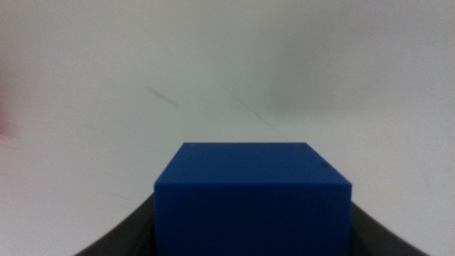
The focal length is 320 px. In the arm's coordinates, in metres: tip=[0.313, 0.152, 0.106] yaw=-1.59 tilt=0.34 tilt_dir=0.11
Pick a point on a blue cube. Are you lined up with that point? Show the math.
Blue cube: at (253, 198)
Where the gripper would land: (245, 213)
Gap right in the picture: about 0.002 m
Gap up in the picture: about 0.010 m
Picture right, in the arm's axes = (cos(yaw), sin(yaw)) = (cos(-1.59), sin(-1.59)) = (-0.019, -1.000)
Picture up, in the arm's axes = (-sin(yaw), cos(yaw)) = (1.000, -0.019)
Move = gap right * picture right + gap up * picture up = 0.002 * (-0.019, -1.000) + 0.010 * (1.000, -0.019) = (0.010, -0.002) m
Goal = tip + move = (0.313, 0.152) + (0.010, -0.002) = (0.323, 0.150) m
Length of the move = sqrt(0.010^2 + (-0.002)^2) = 0.010 m
Lined up (within 0.02 m)? 0.010 < 0.02, so yes
